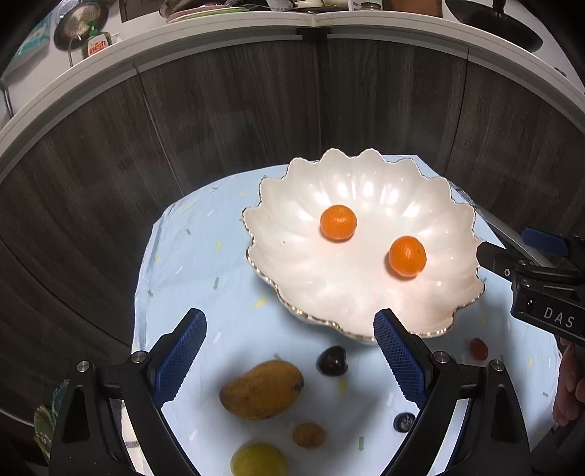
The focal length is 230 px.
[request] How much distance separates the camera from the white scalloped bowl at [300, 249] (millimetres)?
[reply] 278 millimetres.
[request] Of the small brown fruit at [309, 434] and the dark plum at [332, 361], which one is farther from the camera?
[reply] The dark plum.
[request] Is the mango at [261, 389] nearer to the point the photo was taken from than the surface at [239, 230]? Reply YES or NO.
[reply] YES.
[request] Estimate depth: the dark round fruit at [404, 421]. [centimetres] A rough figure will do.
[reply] 14 centimetres.
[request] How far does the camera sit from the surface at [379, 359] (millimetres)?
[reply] 190 millimetres.
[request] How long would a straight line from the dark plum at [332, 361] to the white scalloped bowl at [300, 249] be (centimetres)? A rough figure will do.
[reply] 14 centimetres.
